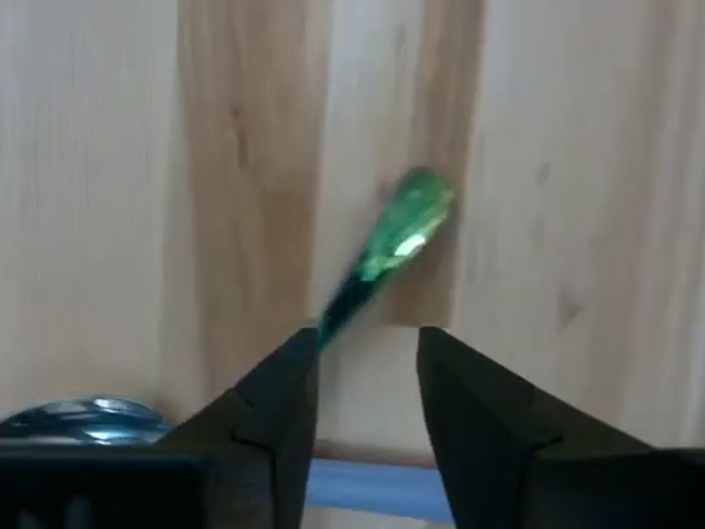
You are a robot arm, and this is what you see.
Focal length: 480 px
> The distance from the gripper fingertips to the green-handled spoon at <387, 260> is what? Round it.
approximately 0.04 m
